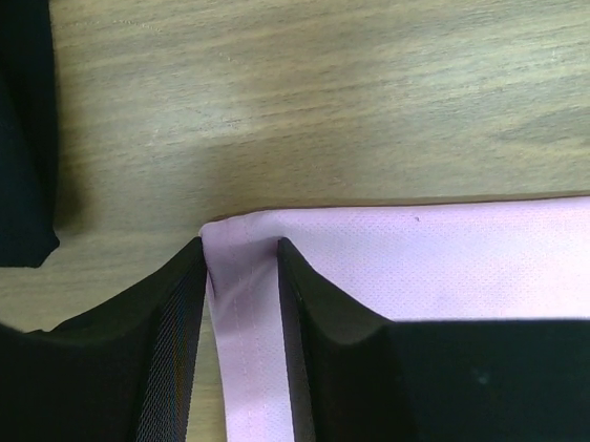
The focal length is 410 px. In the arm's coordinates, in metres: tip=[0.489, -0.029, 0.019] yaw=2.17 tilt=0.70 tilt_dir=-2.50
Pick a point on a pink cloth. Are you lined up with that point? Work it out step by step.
Pink cloth: pixel (500, 258)
Going straight down, the gripper lands at: (241, 238)
Error right in the picture ≈ 0.096 m
Error up in the picture ≈ -0.009 m
Picture right, in the arm's axes = (cos(yaw), sin(yaw)) = (cos(2.17), sin(2.17)) = (-0.564, 0.826)
Picture up, in the arm's axes = (-sin(yaw), cos(yaw)) = (-0.826, -0.564)
Move = error right * picture right + error up * picture up = 0.096 * (-0.564, 0.826) + (-0.009) * (-0.826, -0.564) = (-0.047, 0.084) m
Target = tip + move = (0.489, -0.029) + (-0.047, 0.084) = (0.442, 0.055) m
Length of the move = sqrt((-0.047)^2 + 0.084^2) = 0.096 m
Lined up (within 0.02 m)? 0.096 >= 0.02, so no
